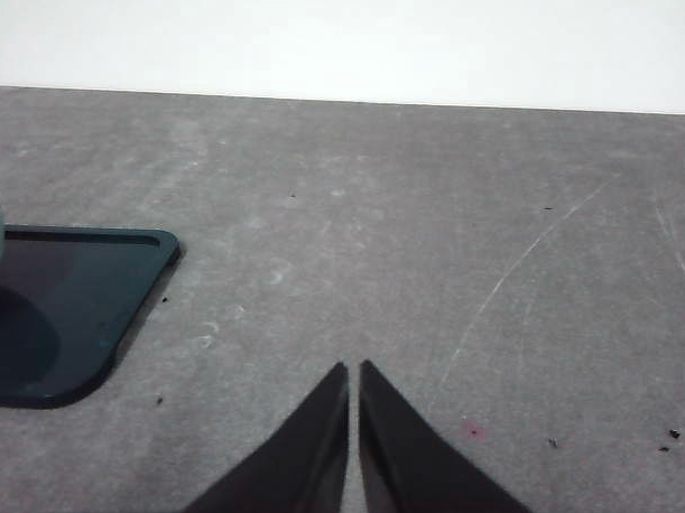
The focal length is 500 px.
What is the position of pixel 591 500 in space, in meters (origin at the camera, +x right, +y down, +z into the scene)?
(0.108, 0.106, 0.217)

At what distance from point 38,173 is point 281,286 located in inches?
11.84

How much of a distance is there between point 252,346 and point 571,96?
574mm

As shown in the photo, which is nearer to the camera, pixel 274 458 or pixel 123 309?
pixel 274 458

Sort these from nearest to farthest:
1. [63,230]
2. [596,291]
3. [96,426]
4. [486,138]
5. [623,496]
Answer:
[623,496]
[96,426]
[596,291]
[63,230]
[486,138]

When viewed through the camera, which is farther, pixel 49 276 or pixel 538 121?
pixel 538 121

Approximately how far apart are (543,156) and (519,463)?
1.292 ft

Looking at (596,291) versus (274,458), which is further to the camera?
(596,291)

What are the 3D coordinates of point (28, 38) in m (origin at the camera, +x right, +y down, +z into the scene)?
(-0.416, -0.290, 0.678)

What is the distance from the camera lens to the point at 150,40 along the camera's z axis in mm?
668

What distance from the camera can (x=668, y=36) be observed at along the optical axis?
614mm

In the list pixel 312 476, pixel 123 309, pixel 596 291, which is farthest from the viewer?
pixel 596 291

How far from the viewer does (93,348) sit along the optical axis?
28.5 cm

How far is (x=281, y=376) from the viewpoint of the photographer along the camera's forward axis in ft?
0.902

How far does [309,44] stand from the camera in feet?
2.146

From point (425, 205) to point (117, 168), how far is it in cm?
29.8

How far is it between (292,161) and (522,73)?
1.129 ft

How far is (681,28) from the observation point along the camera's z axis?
23.97 inches

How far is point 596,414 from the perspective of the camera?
25.6 centimetres

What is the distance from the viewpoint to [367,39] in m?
0.645

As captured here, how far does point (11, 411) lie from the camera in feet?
0.830

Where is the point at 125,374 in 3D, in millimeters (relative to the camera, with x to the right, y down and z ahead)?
(-117, 64, 275)

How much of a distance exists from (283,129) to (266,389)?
395 millimetres
